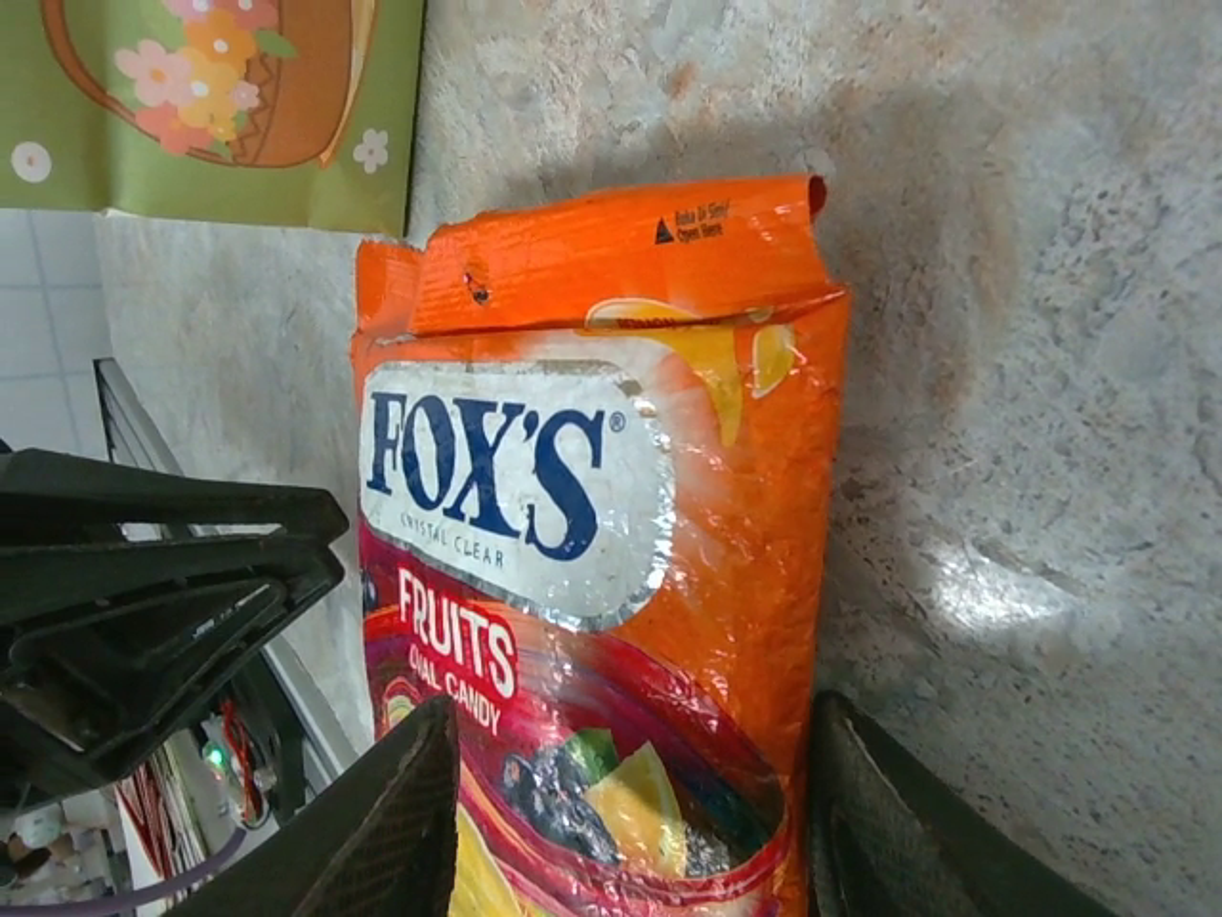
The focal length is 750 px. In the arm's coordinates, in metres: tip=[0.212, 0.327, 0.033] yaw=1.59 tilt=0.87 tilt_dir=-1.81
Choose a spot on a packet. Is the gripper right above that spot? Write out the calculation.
Packet: pixel (592, 533)
Spot straight below the gripper: (634, 732)
Gap right in the image ~ -0.008 m
Gap up in the image ~ 0.025 m
Image right, in the arm's axes = (cos(yaw), sin(yaw)) = (cos(1.59), sin(1.59)) = (-0.019, 1.000)
Image up, in the arm's axes = (-sin(yaw), cos(yaw)) = (-1.000, -0.019)
Move = gap right * image right + gap up * image up = -0.008 * (-0.019, 1.000) + 0.025 * (-1.000, -0.019) = (-0.025, -0.008) m
New position = tip + move = (0.212, 0.327) + (-0.025, -0.008) = (0.187, 0.319) m
Length of the move = sqrt((-0.025)**2 + (-0.008)**2) = 0.026 m
Lined up (within 0.02 m)? 0.026 >= 0.02, so no
